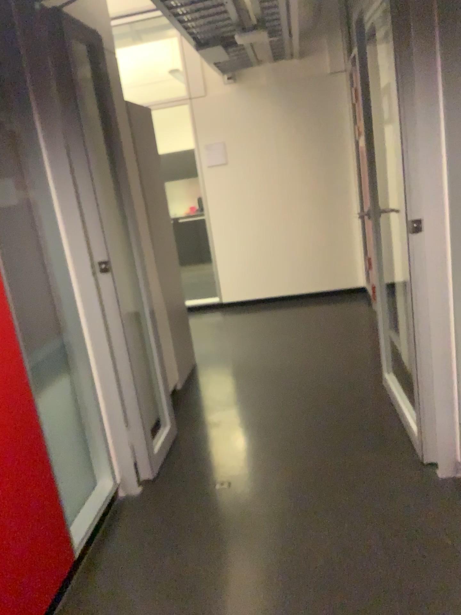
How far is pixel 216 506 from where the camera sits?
220 cm

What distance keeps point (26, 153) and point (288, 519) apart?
5.79 ft

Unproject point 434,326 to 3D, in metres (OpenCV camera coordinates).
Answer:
(0.81, 0.10, 2.04)

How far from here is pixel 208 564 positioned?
1.89 m

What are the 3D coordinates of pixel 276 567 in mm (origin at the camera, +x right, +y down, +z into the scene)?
(165, 941, 1826)

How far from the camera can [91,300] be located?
2.21m

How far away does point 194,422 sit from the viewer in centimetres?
300

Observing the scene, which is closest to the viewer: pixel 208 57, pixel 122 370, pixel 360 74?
pixel 122 370

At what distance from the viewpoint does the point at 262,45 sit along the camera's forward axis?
145 inches

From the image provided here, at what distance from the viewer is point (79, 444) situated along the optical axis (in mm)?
2252

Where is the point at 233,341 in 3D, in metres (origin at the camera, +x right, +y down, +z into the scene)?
(0.03, 0.35, 4.43)

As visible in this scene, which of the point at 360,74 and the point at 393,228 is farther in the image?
the point at 393,228

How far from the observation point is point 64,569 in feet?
6.11

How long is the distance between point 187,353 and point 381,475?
1797 mm

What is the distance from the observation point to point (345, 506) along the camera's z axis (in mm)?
2084

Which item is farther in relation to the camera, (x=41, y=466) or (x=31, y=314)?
(x=31, y=314)

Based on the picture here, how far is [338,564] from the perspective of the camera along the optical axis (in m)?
1.80

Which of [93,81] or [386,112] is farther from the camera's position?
[386,112]

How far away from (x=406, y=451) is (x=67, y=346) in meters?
1.61

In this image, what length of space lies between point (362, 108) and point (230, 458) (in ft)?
6.56

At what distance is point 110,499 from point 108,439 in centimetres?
28

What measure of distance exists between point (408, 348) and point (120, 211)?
155 centimetres

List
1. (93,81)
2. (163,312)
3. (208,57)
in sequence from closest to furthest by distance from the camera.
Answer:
(93,81)
(163,312)
(208,57)
